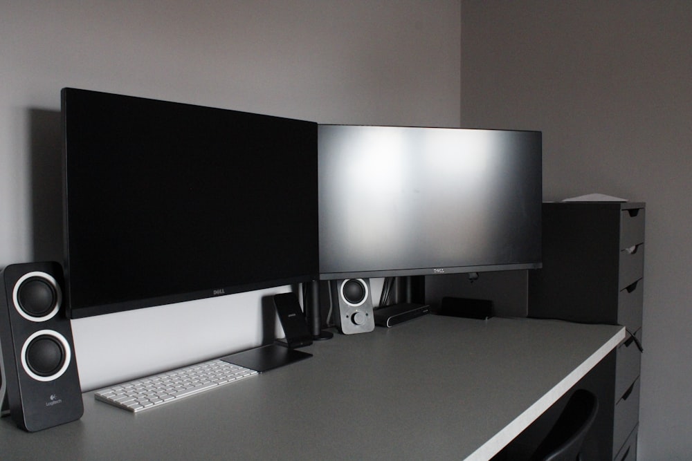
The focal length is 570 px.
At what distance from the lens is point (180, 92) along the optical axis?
128 centimetres

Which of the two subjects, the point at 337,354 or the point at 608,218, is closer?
the point at 337,354

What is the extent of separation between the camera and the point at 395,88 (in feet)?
6.58

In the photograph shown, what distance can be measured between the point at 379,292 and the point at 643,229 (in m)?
0.96

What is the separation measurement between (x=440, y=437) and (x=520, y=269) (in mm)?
891

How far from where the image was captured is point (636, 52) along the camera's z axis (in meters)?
2.02

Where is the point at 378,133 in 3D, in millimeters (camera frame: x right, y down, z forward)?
(86, -261, 1520)

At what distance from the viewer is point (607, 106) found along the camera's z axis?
2.08m

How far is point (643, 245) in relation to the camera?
201 centimetres

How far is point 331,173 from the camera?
1.47m

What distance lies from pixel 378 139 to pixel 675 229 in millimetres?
1180

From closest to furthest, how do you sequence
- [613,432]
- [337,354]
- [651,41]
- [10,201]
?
1. [10,201]
2. [337,354]
3. [613,432]
4. [651,41]

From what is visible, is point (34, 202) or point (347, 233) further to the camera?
point (347, 233)

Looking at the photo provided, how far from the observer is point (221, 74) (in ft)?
4.49

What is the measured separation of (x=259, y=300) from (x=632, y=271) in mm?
1216

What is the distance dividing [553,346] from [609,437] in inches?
18.2

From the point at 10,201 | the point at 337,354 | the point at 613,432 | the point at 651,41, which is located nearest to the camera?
the point at 10,201

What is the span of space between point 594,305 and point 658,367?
54 cm

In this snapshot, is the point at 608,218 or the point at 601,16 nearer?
the point at 608,218

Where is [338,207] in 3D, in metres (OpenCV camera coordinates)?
(-0.02, -0.06, 1.48)

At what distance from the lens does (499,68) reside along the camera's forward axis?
2.32 metres

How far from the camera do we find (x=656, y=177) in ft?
6.56

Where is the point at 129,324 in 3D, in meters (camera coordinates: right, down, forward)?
(-0.45, 0.20, 1.19)
